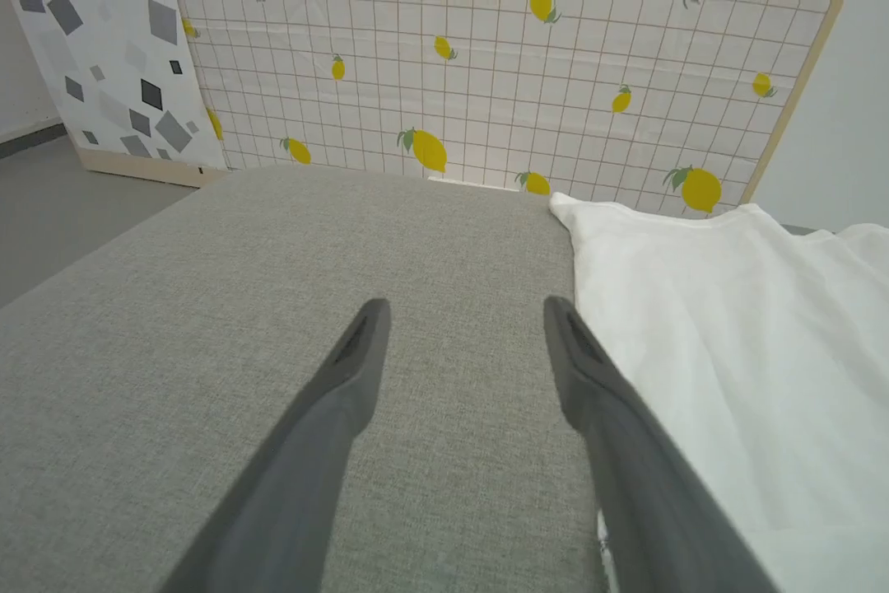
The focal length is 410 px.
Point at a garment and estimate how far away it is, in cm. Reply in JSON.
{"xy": [791, 370], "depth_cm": 22.6}
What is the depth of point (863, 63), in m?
0.790
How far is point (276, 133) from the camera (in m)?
1.023
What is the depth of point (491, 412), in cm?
20.3
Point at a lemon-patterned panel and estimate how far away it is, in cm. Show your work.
Location: (503, 83)
Opposite edges: (207, 107), (790, 107)
Apparent size = 790 - 207 = 583 px
Physical size ≈ 129.1 cm
Distance from the camera = focal length * physical size / apparent size = 410 * 129.1 / 583 = 90.8 cm
